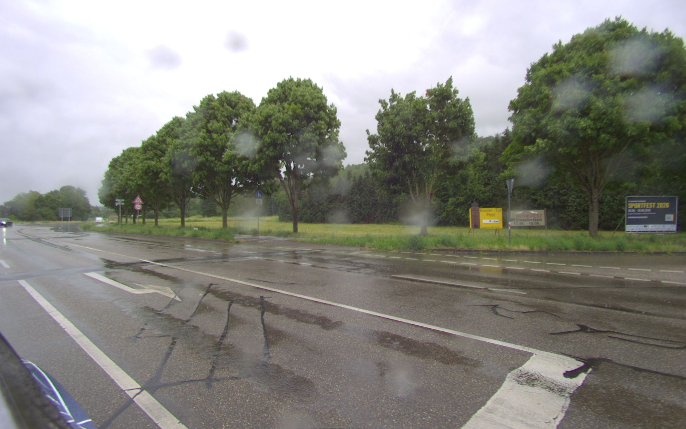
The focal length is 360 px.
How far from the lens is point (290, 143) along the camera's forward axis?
22.6 metres

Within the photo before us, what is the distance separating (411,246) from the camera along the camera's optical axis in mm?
16113

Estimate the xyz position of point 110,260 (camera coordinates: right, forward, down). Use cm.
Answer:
(-761, 1193, 153)

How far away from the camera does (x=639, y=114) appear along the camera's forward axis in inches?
658

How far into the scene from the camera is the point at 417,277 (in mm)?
21505

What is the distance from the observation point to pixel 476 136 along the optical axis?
69.7ft

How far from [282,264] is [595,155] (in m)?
18.6

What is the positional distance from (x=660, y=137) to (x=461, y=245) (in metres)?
10.7

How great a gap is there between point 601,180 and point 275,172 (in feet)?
70.8

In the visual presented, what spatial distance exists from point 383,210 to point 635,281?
159 ft

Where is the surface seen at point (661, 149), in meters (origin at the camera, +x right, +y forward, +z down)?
(19.00, 20.95, -3.66)

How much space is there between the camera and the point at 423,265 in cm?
1590

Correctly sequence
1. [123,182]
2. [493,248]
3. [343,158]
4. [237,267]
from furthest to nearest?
[123,182]
[343,158]
[493,248]
[237,267]

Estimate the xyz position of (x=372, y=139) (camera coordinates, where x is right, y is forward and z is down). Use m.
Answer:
(2.15, 22.28, -4.46)

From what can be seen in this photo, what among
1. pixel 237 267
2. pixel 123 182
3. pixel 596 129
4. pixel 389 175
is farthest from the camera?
pixel 123 182

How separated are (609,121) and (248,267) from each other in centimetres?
1737

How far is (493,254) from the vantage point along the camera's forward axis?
15.0m

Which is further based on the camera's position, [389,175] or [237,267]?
[389,175]

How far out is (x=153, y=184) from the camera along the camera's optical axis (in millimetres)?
38968

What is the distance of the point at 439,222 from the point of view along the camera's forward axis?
49.3 metres

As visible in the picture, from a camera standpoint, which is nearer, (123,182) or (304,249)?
(304,249)

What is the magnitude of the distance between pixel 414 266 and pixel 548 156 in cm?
1146

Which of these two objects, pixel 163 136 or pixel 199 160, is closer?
pixel 199 160
